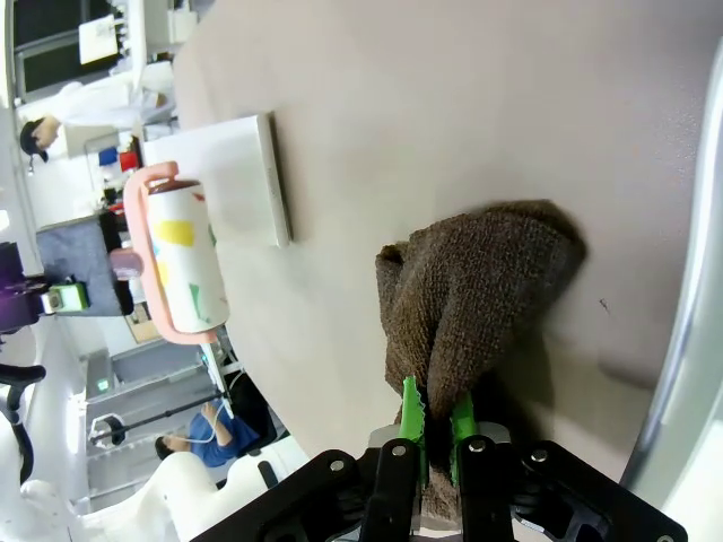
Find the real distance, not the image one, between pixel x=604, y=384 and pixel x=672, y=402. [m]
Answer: 0.04 m.
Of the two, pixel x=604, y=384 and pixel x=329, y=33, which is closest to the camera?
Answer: Pixel x=604, y=384.
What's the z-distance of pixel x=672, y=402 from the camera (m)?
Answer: 0.08 m.
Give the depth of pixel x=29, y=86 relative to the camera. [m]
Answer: 3.93 m.
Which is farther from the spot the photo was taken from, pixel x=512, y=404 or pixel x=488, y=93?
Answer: Pixel x=512, y=404.
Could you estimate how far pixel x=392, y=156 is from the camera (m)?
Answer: 0.19 m.
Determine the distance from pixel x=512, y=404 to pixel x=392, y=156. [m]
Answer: 0.12 m.
